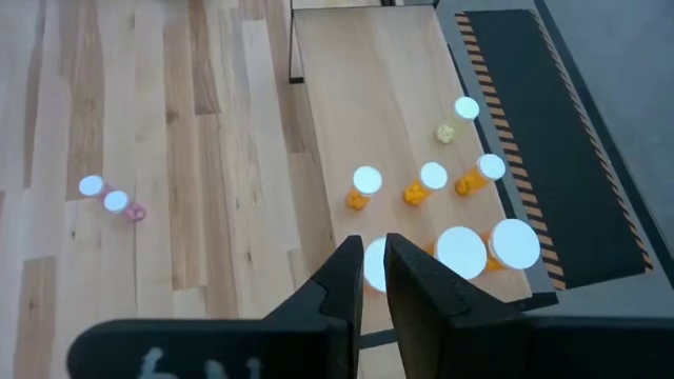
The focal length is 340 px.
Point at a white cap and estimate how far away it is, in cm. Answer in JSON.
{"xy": [459, 245], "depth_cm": 29.2}
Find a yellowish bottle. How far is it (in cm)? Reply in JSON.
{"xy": [488, 172], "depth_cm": 33.2}
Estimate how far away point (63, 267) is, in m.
0.44
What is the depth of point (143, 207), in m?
0.48
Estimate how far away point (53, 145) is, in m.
0.49
